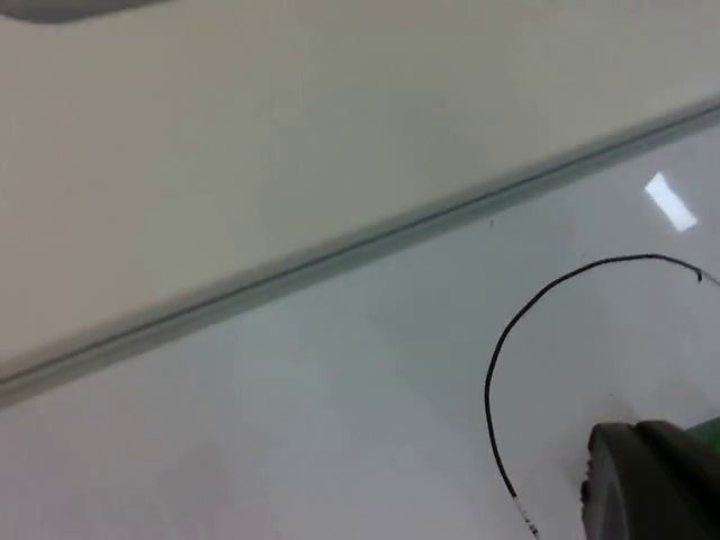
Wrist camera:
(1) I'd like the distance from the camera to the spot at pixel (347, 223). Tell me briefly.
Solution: Around 35.2cm.
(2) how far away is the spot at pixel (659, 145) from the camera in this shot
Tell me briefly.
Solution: Depth: 41.4cm.
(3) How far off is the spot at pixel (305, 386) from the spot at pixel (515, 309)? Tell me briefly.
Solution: 11.4cm
